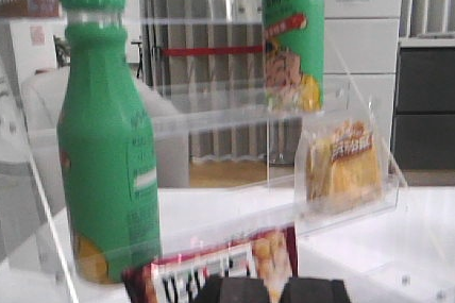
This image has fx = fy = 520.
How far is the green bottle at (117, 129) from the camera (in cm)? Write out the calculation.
Physical size ≈ 6.4 cm
Edges: (56, 135), (152, 127)
Apparent size = √((152 - 56)² + (135 - 127)²) = 96 px
Distance = focal length × physical size / apparent size = 520 × 6.4 / 96 = 34.7 cm
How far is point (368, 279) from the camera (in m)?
0.612
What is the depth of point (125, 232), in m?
0.374
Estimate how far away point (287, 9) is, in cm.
51.7
